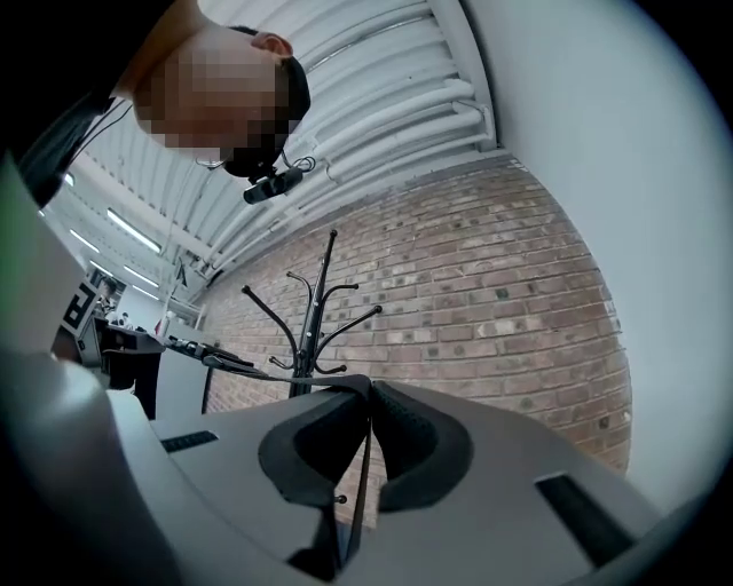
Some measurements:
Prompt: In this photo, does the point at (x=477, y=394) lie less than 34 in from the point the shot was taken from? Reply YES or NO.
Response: YES

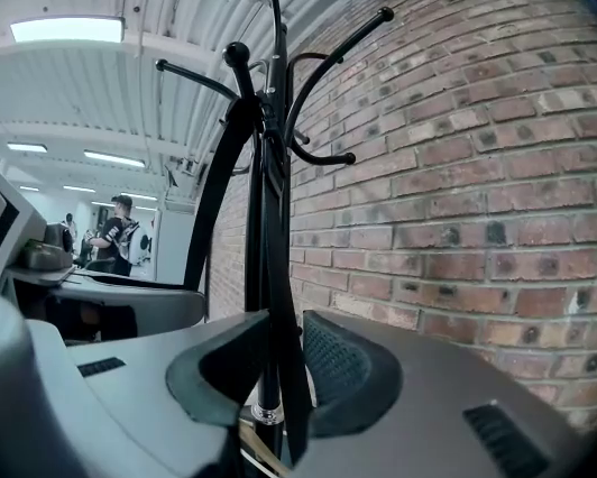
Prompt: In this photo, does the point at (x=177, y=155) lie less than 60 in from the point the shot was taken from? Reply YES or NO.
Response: NO

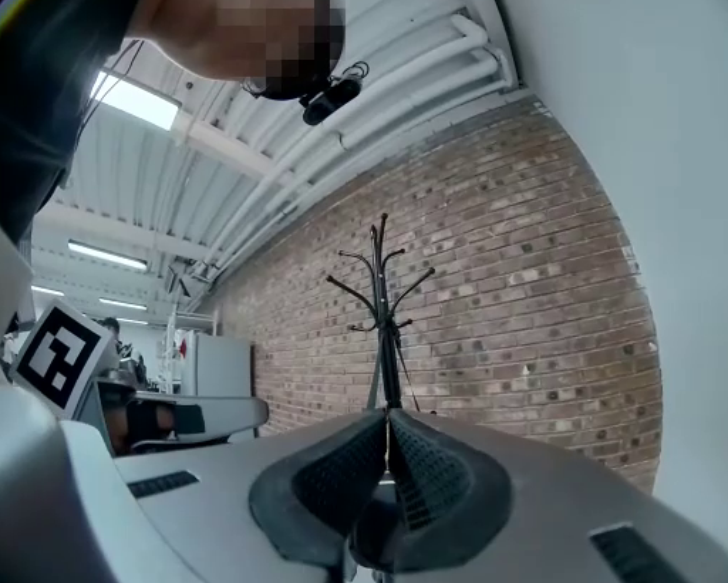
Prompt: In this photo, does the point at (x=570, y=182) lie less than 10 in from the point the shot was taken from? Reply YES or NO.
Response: NO

